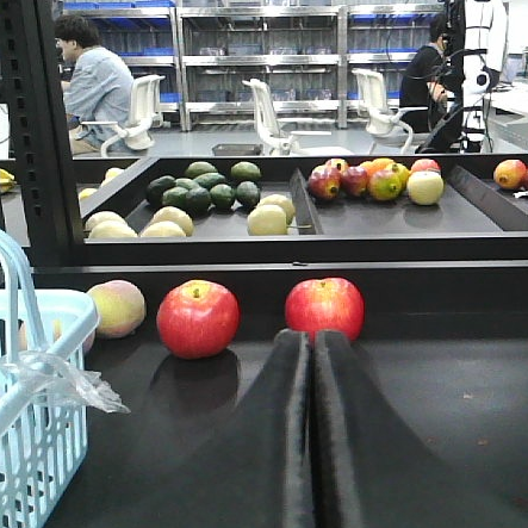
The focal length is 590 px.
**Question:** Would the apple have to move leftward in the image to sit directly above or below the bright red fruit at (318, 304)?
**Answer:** No.

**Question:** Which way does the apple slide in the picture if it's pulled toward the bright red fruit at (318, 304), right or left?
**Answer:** Right.

